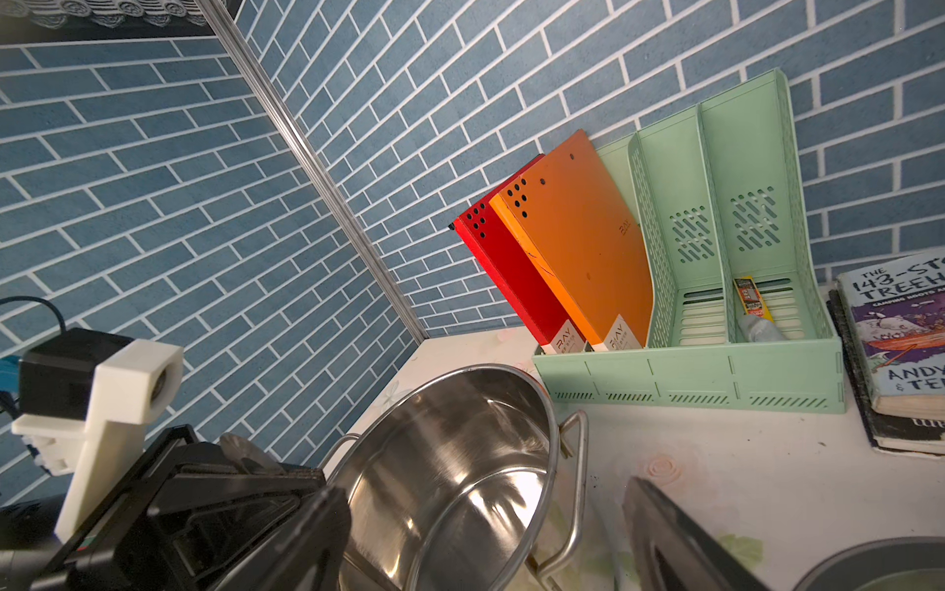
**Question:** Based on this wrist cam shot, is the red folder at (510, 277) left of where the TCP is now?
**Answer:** no

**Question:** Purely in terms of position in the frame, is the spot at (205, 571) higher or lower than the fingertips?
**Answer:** lower

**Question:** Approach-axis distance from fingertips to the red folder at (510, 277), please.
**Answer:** 13.8 in

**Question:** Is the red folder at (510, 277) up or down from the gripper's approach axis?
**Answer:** down

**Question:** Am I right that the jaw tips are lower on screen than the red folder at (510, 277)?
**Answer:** yes

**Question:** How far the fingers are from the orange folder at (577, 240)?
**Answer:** 14.9 in

